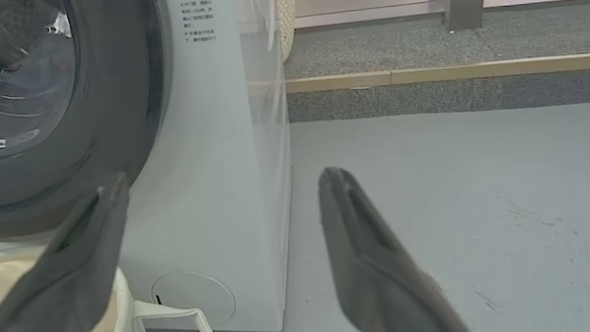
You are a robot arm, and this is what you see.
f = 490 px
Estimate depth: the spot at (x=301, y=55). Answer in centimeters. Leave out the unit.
126.6

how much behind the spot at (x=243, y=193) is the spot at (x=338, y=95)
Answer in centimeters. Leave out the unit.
64.0

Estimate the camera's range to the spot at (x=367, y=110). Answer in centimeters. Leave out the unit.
120.1

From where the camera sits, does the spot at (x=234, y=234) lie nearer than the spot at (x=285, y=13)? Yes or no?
Yes

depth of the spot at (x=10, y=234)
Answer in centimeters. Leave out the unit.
53.7

